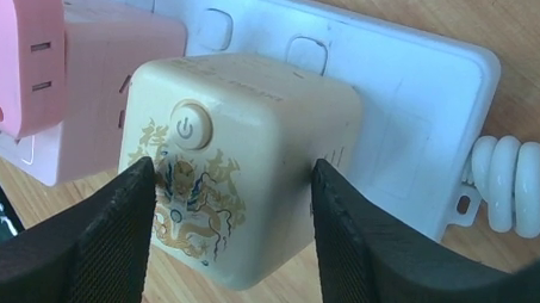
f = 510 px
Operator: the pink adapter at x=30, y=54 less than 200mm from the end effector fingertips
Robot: yes
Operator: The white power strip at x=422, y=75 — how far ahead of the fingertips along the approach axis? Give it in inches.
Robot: approx. 1.1in
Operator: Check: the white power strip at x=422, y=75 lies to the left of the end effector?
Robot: no
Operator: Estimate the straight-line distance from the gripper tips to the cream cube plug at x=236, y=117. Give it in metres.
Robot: approx. 0.030m
